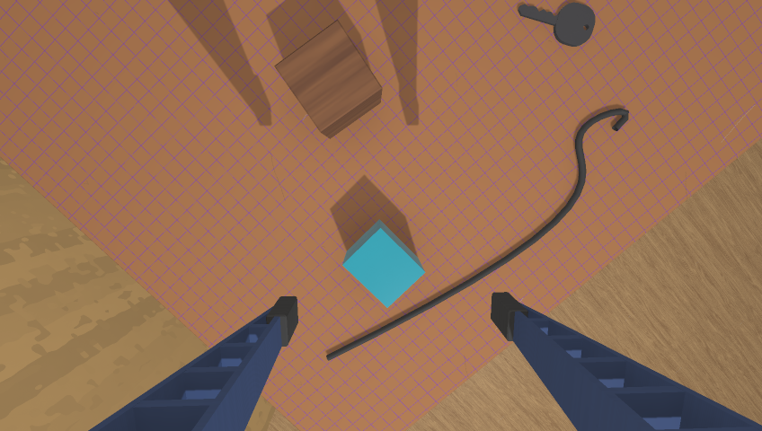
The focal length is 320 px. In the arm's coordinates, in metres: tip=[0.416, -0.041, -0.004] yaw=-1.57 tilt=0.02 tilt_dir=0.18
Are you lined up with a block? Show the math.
Block: at (383, 263)
Spot straight below the gripper: (388, 264)
Gap right in the picture ≈ -0.003 m
Gap up in the picture ≈ 0.000 m
Picture right, in the arm's axes = (cos(yaw), sin(yaw)) = (cos(-1.57), sin(-1.57)) = (0.001, -1.000)
Picture up, in the arm's axes = (-sin(yaw), cos(yaw)) = (1.000, 0.001)
Move = gap right × picture right + gap up × picture up = -0.003 × (0.001, -1.000) + 0.000 × (1.000, 0.001) = (0.000, 0.003) m
Target = tip + move = (0.416, -0.041) + (0.000, 0.003) = (0.416, -0.038) m
Distance to move = √(0.000² + 0.003²) = 0.003 m
Lined up (within 0.02 m)? 0.003 < 0.02, so yes
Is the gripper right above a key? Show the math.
Key: at (565, 21)
Spot straight below the gripper: (388, 264)
Gap right in the picture ≈ 0.129 m
Gap up in the picture ≈ 0.166 m
Picture right, in the arm's axes = (cos(yaw), sin(yaw)) = (cos(-1.57), sin(-1.57)) = (0.001, -1.000)
Picture up, in the arm's axes = (-sin(yaw), cos(yaw)) = (1.000, 0.001)
Move = gap right × picture right + gap up × picture up = 0.129 × (0.001, -1.000) + 0.166 × (1.000, 0.001) = (0.166, -0.129) m
Target = tip + move = (0.416, -0.041) + (0.166, -0.129) = (0.582, -0.170) m
Distance to move = √(0.166² + (-0.129)²) = 0.210 m
Lined up (within 0.02 m)? 0.210 ≥ 0.02, so no
